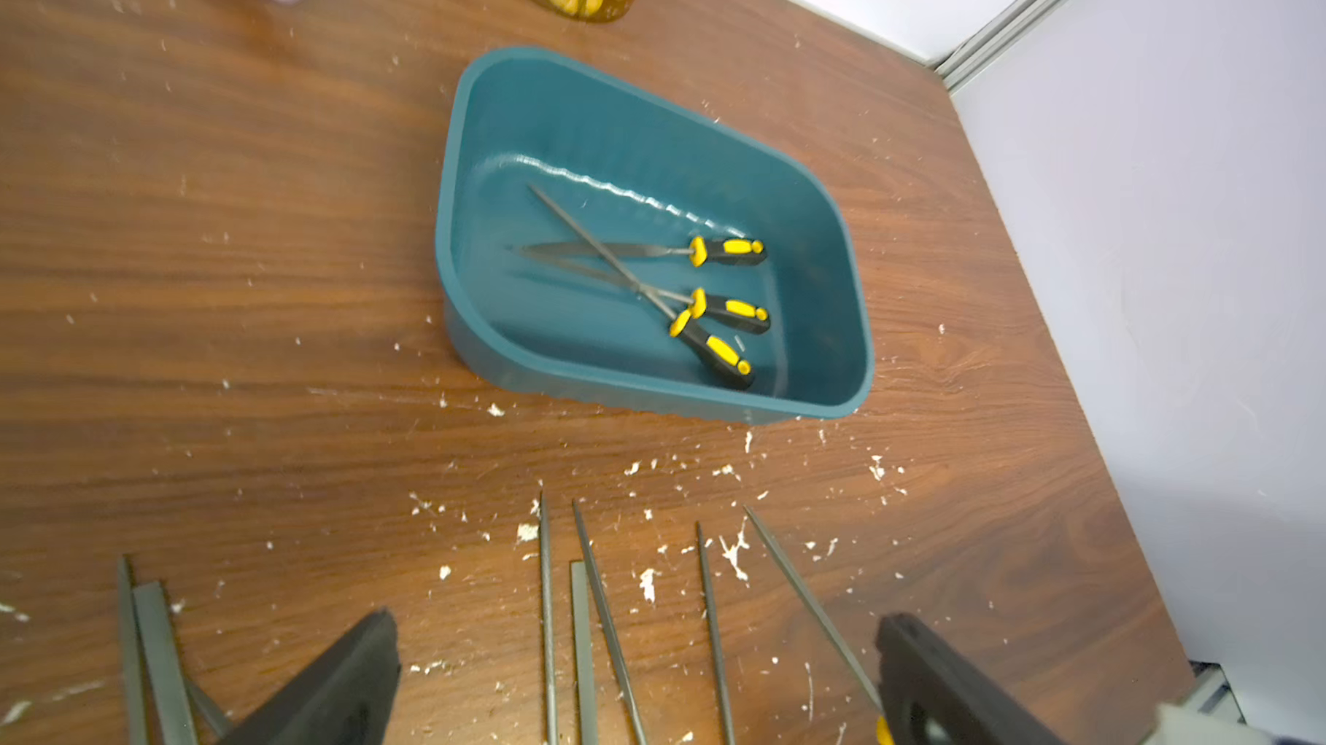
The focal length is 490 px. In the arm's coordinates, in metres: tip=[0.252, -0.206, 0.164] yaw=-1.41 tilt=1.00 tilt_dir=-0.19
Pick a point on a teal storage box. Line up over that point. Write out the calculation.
Teal storage box: at (652, 175)
Where the gripper would land: (469, 610)
Offset right in the image: about 0.078 m
Offset up in the image: about 0.237 m
Image right, in the arm's axes = (cos(yaw), sin(yaw)) = (cos(-1.41), sin(-1.41)) = (0.160, -0.987)
Image up, in the arm's axes = (-sin(yaw), cos(yaw)) = (0.987, 0.160)
Move = offset right * image right + offset up * image up = 0.078 * (0.160, -0.987) + 0.237 * (0.987, 0.160) = (0.246, -0.039) m
Goal = tip + move = (0.252, -0.206) + (0.246, -0.039) = (0.498, -0.245) m
Distance to move = sqrt(0.246^2 + (-0.039)^2) = 0.249 m
Lined up already (within 0.02 m)? 0.249 >= 0.02, so no
